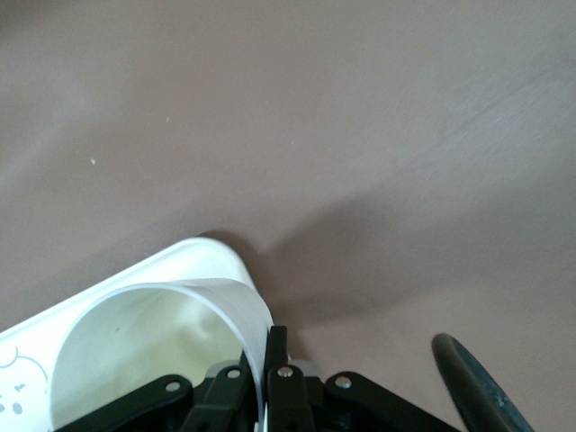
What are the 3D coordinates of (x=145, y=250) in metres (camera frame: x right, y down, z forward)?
(-0.103, 0.024, 0.248)

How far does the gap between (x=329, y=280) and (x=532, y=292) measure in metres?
0.124

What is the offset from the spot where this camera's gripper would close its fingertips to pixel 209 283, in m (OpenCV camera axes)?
(-0.029, -0.027, 0.007)

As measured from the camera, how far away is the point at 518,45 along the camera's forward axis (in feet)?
0.673

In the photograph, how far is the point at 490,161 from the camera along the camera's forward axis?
0.211 m

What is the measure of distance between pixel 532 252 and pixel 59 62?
1.126ft

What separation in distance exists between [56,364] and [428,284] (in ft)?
0.653

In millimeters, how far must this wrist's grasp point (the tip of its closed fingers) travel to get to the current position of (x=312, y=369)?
64

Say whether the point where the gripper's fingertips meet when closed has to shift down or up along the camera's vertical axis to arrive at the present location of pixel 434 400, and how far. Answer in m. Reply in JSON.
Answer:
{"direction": "down", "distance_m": 0.059}

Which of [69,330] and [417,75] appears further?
[417,75]

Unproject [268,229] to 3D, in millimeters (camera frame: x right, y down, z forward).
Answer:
(-14, 8, 234)

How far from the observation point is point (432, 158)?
21.6 cm

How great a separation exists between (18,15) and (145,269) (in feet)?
0.676

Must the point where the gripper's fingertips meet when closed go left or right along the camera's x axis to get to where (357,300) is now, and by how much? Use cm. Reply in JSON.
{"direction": "right", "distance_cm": 5.5}

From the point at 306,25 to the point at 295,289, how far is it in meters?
0.172

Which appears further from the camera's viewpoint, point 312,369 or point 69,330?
point 312,369

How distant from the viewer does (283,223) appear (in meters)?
0.232

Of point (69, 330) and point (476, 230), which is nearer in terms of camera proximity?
point (69, 330)

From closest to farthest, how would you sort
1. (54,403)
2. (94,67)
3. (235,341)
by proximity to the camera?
(54,403)
(235,341)
(94,67)

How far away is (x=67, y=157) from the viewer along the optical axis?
0.829 ft

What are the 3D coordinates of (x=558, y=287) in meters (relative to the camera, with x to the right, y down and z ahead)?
(0.163, 0.043, 0.210)

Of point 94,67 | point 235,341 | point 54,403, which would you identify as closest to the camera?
point 54,403

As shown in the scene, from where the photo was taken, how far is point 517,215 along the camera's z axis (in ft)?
0.691

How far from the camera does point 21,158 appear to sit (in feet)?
0.848

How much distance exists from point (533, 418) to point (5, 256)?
0.386 meters

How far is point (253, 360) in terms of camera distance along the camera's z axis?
0.125 m

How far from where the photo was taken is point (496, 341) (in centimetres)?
21.7
